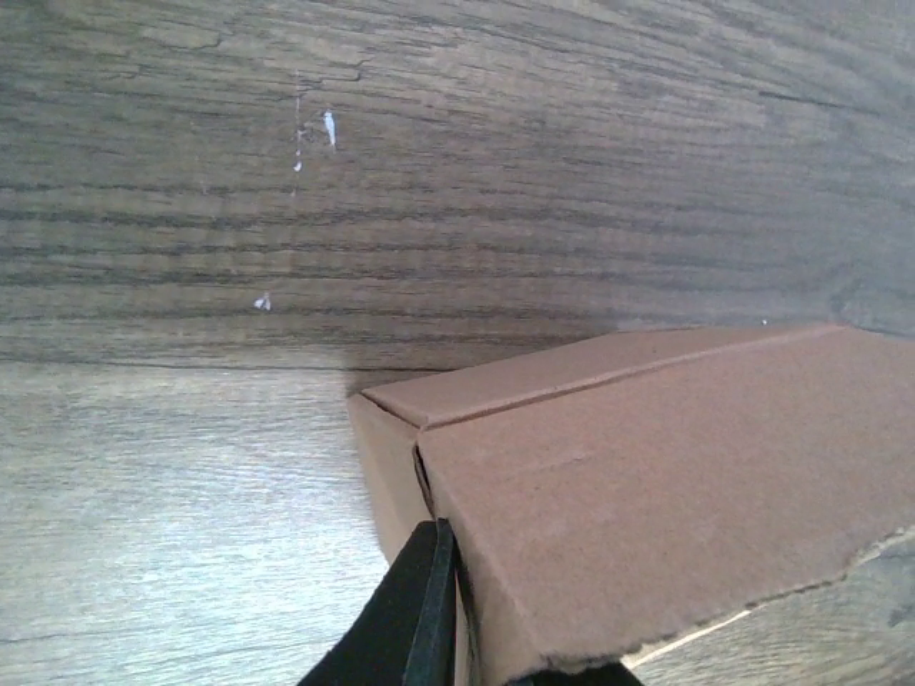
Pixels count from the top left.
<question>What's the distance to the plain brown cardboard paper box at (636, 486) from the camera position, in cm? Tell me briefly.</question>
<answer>Somewhere near 8.9 centimetres.</answer>
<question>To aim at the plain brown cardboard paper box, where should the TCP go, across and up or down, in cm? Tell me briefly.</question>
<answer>Approximately 2.7 centimetres to the right and 1.4 centimetres up.</answer>
